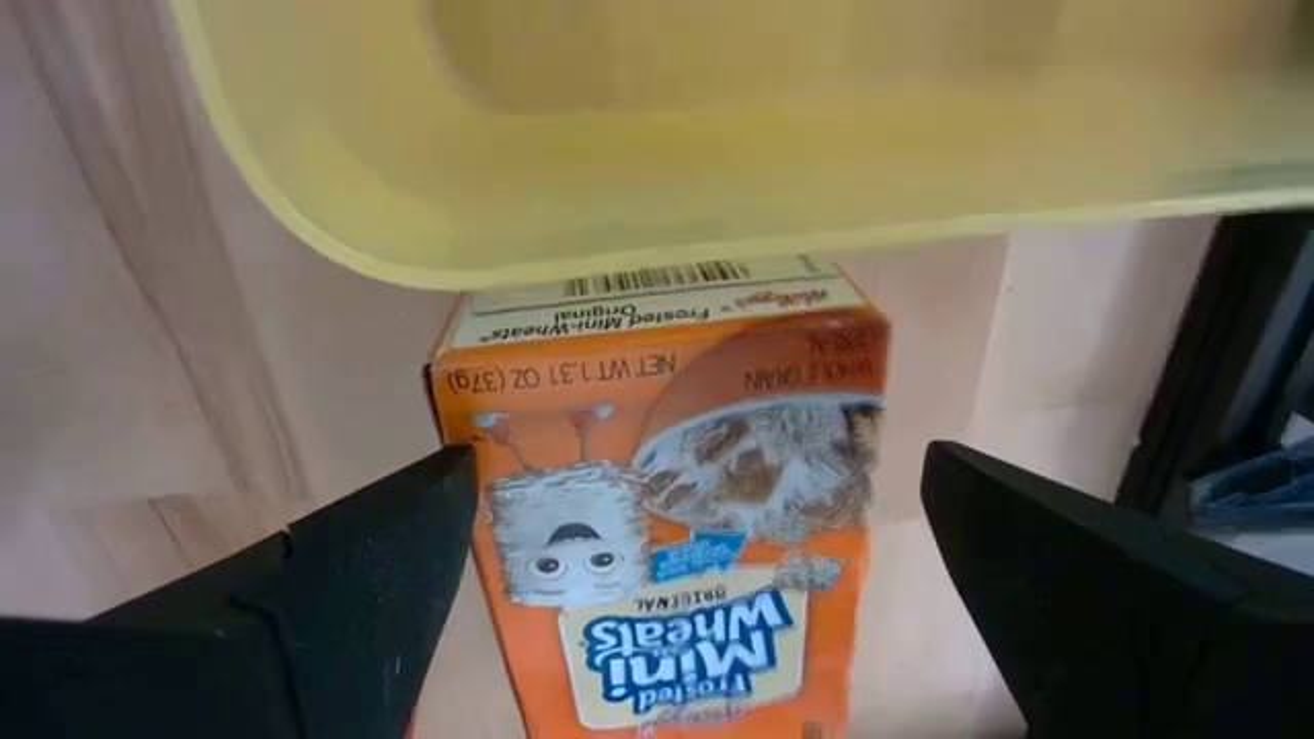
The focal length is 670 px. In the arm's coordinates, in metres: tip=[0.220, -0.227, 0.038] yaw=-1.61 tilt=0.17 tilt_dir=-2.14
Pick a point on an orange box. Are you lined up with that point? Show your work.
Orange box: at (660, 397)
Spot straight below the gripper: (709, 461)
Error right in the image ≈ -0.009 m
Error up in the image ≈ 0.013 m
Image right, in the arm's axes = (cos(yaw), sin(yaw)) = (cos(-1.61), sin(-1.61)) = (-0.039, -0.999)
Image up, in the arm's axes = (-sin(yaw), cos(yaw)) = (0.999, -0.039)
Move = error right × image right + error up × image up = -0.009 × (-0.039, -0.999) + 0.013 × (0.999, -0.039) = (0.013, 0.008) m
New position = tip + move = (0.220, -0.227) + (0.013, 0.008) = (0.233, -0.219) m
Distance to move = √(0.013² + 0.008²) = 0.015 m
Lined up (within 0.02 m)? 0.015 < 0.02, so yes
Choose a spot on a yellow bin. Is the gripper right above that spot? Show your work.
Yellow bin: at (485, 142)
Spot straight below the gripper: (709, 461)
Error right in the image ≈ -0.035 m
Error up in the image ≈ 0.048 m
Image right, in the arm's axes = (cos(yaw), sin(yaw)) = (cos(-1.61), sin(-1.61)) = (-0.039, -0.999)
Image up, in the arm's axes = (-sin(yaw), cos(yaw)) = (0.999, -0.039)
Move = error right × image right + error up × image up = -0.035 × (-0.039, -0.999) + 0.048 × (0.999, -0.039) = (0.049, 0.033) m
New position = tip + move = (0.220, -0.227) + (0.049, 0.033) = (0.269, -0.194) m
Distance to move = √(0.049² + 0.033²) = 0.059 m
Lined up (within 0.02 m)? 0.059 ≥ 0.02, so no
